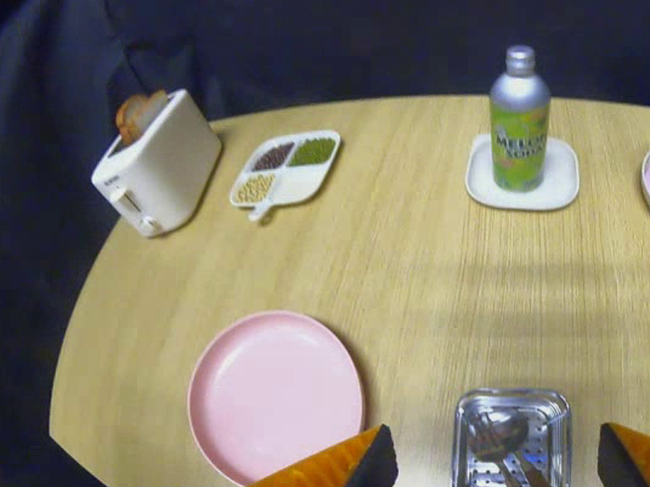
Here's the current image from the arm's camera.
Question: What's the straight distance from the spot at (642, 30) over to the spot at (400, 166) (centimeters)?
Answer: approximately 44.4 cm

Question: Give the depth of the table @ (437, 309) relative to the camera. In centimeters, please.
Answer: approximately 36.0 cm

Question: Please tell me the depth of the spot at (340, 174) as seen from the camera. In centimeters, please.
Answer: approximately 53.9 cm

Question: Please compare the spot at (526, 252) and the spot at (504, 18) and say which is nearer to the camera.
Answer: the spot at (526, 252)

Question: the depth at the spot at (497, 16) (centimeters)?
Answer: approximately 48.0 cm

